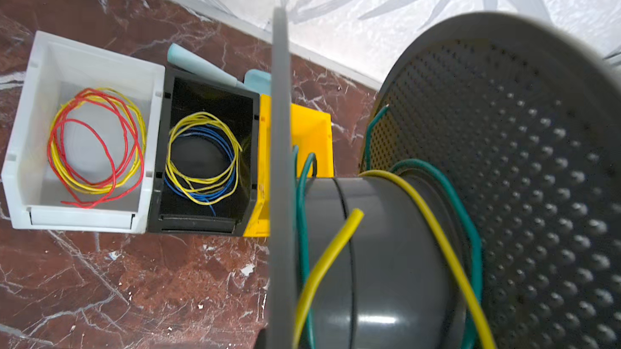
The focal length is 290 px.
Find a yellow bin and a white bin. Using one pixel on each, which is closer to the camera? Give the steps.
Yellow bin: pixel (312, 135), depth ≈ 47.3 cm
White bin: pixel (69, 66), depth ≈ 31.0 cm
Compare the depths: 31.0 < 47.3
Closer to the camera: white bin
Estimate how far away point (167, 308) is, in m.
0.362
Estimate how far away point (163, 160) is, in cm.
31.6
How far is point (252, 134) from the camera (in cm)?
37.5
